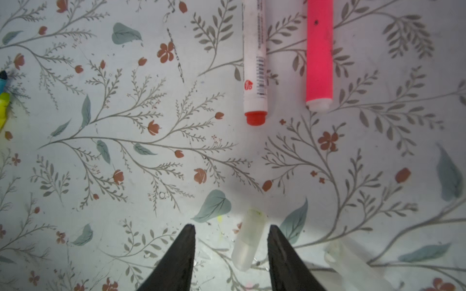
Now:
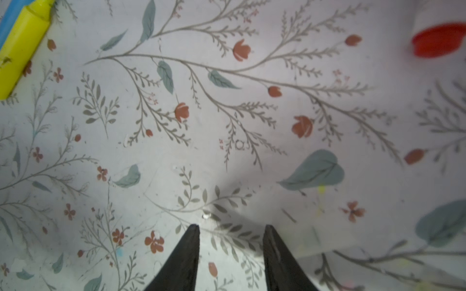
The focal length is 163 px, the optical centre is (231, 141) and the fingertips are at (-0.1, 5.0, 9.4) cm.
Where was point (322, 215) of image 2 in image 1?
[223, 236]
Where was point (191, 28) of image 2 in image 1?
[117, 115]
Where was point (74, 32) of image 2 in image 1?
[27, 124]
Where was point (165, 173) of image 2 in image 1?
[112, 227]
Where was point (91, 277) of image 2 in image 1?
out of view
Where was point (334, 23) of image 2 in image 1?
[206, 106]
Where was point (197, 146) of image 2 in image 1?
[133, 201]
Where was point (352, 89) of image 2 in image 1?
[224, 146]
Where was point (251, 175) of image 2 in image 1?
[173, 216]
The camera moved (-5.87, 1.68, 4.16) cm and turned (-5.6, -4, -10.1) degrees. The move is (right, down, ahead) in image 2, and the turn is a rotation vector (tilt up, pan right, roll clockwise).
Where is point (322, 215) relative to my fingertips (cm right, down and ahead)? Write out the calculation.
In image 1: (223, 236)
Lens distortion: small
Corrected for the turn = (223, 236) rotated by (5.6, 4, 10.1) degrees = (220, 214)
Parallax in x = 220 - 322 = -102 px
Pixels from centre = 220 - 231 = -11 px
Depth = (focal length × move right - pixels from centre × move ahead) / parallax = (163 × (-5.87) - (-11) × 4.16) / (-102) = (-956.81 - (-45.76)) / (-102) = -911.05 / (-102) = 8.9 cm
Right of the camera ≈ 5.0 cm
Down from the camera ≈ 3.8 cm
Offset = (right, down, depth) - fingertips = (5.0, 3.8, 8.9) - (-0.1, 5.0, 9.4) = (5.1, -1.2, -0.5) cm
Between the fingers? no
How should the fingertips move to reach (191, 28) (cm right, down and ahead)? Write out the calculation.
In image 1: (117, 115)
Lens distortion: small, but non-square pixels can throw off triangulation
Estimated depth ≈ 10.7 cm
Right of the camera ≈ -2.7 cm
Down from the camera ≈ -6.9 cm
Offset = (right, down, depth) - fingertips = (-2.7, -6.9, 10.7) - (-0.1, 5.0, 9.4) = (-2.6, -11.9, 1.3) cm
Between the fingers? no
